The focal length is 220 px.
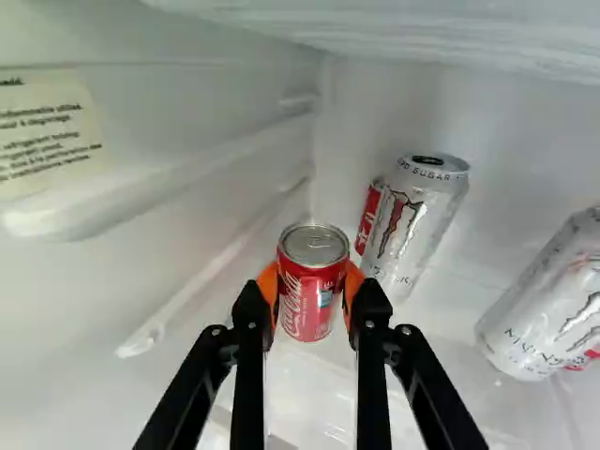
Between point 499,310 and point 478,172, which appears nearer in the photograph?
point 499,310

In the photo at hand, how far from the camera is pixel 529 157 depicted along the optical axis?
21.3cm

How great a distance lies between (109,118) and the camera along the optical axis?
0.088 m

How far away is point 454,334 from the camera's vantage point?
354mm

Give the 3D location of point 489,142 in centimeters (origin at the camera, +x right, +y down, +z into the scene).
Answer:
(17.9, -9.3, 21.9)

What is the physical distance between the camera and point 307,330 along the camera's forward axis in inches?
7.06

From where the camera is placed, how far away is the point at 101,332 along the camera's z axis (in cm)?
10.7

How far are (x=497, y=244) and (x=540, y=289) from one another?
118 millimetres

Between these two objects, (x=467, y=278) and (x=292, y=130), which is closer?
(x=292, y=130)

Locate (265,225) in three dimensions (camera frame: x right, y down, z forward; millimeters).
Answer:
(-46, -10, 232)

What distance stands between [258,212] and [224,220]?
45 millimetres

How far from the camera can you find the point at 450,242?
0.284 metres

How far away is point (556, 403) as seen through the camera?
25.5cm

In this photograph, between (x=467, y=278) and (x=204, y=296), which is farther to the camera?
(x=467, y=278)

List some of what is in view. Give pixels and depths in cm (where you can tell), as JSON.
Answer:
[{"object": "fridge", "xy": [235, 123], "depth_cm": 15.0}, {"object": "red can", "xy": [312, 267]}]

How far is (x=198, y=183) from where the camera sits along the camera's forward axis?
0.449ft

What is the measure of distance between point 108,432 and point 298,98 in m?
0.284

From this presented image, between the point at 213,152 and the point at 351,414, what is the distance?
37.3cm
